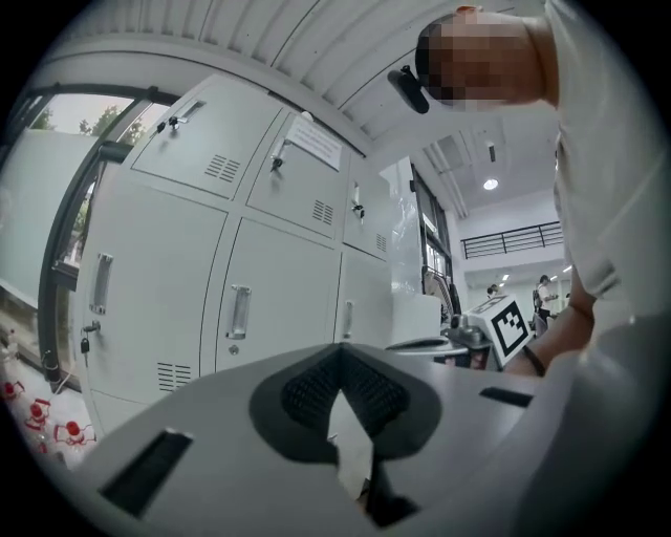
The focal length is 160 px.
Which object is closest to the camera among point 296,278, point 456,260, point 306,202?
point 296,278

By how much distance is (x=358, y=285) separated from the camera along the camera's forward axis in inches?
20.19

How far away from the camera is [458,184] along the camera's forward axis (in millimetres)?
3912

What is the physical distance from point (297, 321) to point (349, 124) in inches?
69.02

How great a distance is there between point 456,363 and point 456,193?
6138mm

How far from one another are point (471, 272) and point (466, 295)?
81.8 cm

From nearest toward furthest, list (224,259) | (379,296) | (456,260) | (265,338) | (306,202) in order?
(224,259) → (265,338) → (306,202) → (379,296) → (456,260)

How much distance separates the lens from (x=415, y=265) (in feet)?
3.50

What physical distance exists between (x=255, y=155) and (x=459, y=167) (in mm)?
5414

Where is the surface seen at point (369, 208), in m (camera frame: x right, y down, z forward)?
(0.127, -0.236, 0.612)

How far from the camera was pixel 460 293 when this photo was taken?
14.574 feet

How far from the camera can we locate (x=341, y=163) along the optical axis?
541mm

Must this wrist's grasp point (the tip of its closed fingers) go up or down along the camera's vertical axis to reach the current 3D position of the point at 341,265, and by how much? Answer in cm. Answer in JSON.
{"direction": "up", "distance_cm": 5.5}

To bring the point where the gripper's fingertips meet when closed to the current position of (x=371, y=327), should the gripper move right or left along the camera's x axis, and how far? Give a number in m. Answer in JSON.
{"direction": "right", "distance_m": 0.111}

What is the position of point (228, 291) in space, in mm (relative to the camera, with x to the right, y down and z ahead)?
(-219, 49, 276)

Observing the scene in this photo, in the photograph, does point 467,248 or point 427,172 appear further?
point 467,248

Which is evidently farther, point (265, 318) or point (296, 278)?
point (296, 278)

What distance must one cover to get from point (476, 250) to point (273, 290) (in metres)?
6.67

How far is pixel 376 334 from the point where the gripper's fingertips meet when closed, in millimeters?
498

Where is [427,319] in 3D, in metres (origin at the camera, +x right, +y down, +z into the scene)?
(0.478, 0.285, 0.761)

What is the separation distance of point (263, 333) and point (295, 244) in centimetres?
21.9

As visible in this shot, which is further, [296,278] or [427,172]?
[427,172]

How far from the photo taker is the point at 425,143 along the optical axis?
3.681 feet

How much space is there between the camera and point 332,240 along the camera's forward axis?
0.47 meters

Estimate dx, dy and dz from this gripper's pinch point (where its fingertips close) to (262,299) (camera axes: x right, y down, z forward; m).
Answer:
(-0.171, 0.018, 0.210)

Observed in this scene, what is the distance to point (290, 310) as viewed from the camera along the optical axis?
1.176ft

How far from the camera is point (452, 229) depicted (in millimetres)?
4861
